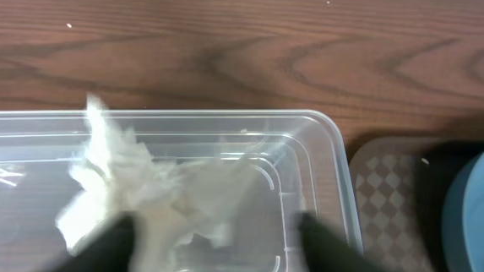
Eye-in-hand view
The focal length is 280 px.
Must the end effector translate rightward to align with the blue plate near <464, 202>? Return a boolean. True
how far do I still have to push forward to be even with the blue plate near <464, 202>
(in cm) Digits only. 8.4
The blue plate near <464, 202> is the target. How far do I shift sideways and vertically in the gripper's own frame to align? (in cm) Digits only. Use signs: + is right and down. 18.2, 6.3
